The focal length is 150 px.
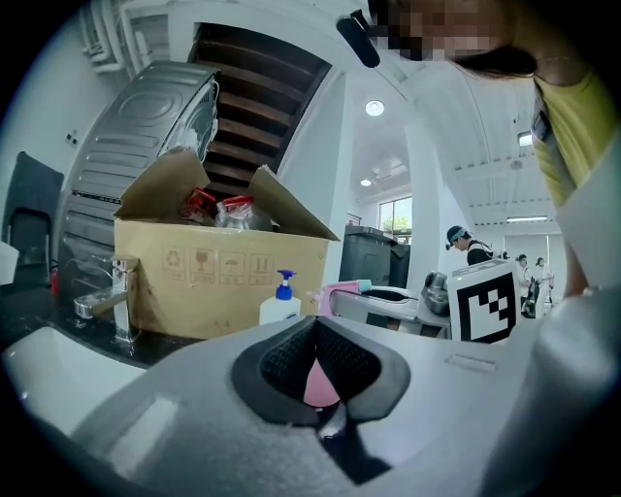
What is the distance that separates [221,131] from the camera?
115.2 cm

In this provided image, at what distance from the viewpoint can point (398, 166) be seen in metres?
4.610

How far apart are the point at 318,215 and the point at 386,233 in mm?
498

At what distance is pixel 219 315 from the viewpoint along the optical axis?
269 millimetres

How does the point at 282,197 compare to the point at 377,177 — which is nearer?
the point at 282,197

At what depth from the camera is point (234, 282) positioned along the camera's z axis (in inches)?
10.87

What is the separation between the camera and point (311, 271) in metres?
0.354

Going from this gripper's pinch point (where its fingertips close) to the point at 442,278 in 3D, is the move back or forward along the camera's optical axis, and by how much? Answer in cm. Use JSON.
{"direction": "forward", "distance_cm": 2.0}

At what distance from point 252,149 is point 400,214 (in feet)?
20.605

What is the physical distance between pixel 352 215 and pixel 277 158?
4.840 metres

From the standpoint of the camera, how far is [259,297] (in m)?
0.303

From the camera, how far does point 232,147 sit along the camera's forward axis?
1362 millimetres

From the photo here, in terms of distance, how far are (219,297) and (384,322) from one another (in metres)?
0.300

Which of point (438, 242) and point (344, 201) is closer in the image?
point (344, 201)

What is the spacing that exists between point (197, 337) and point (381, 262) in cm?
107.5

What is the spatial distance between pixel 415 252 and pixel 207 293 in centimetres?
130.7

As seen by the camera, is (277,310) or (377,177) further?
(377,177)

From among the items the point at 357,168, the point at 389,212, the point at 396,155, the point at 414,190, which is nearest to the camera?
the point at 414,190

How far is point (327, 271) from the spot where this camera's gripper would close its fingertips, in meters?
0.559

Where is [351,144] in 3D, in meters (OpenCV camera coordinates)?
(0.233, -0.604, 0.749)

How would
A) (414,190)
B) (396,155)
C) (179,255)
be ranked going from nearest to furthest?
(179,255), (414,190), (396,155)

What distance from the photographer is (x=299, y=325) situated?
0.300 ft

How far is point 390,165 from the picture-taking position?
4.725 meters

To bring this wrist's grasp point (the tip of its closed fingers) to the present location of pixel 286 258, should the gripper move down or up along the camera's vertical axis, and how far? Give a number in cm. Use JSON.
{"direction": "up", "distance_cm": 2.6}

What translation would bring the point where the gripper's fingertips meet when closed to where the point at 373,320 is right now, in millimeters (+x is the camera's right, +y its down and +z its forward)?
(55, 25, 27)

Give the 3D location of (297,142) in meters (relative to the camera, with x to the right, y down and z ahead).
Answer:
(-0.179, -1.255, 1.548)

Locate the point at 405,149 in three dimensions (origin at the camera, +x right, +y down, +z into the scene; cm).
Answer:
(298.0, -309.3, 374.5)
